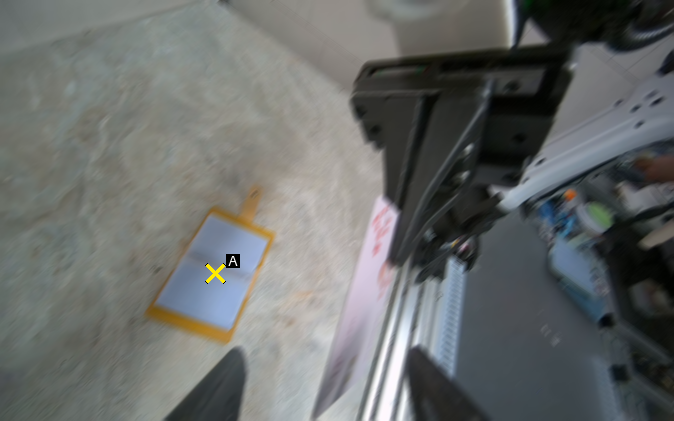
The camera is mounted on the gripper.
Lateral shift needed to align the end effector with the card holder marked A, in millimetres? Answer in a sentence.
Centering the tool tip on the card holder marked A calls for a sideways translation of 146mm to the left.
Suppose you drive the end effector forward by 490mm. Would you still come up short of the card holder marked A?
nope
